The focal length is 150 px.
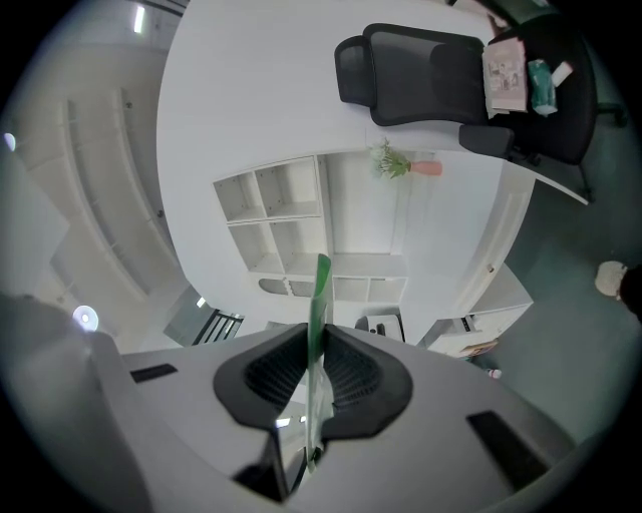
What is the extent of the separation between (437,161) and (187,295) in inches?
203.96

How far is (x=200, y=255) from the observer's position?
64.73 inches

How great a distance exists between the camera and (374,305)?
58.87 inches

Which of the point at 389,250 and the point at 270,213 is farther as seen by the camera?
the point at 389,250

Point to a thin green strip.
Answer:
(319,300)

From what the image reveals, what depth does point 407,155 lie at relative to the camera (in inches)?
26.04

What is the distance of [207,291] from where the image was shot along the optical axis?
2.237 meters

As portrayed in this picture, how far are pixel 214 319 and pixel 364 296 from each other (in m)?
3.271

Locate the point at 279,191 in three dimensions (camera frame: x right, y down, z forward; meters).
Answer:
(-0.272, -0.412, 0.943)

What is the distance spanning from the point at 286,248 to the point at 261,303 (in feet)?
4.202

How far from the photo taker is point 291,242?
3.828ft

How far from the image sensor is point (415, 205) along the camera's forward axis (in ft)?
2.507

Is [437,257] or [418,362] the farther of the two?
[437,257]

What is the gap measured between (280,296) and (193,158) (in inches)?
53.95

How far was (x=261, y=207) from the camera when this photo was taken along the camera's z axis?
39.59 inches

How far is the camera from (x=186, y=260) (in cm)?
182.0

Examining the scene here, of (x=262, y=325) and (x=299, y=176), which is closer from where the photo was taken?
(x=299, y=176)

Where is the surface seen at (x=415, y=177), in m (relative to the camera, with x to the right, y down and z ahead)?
(0.539, -0.432, 0.722)
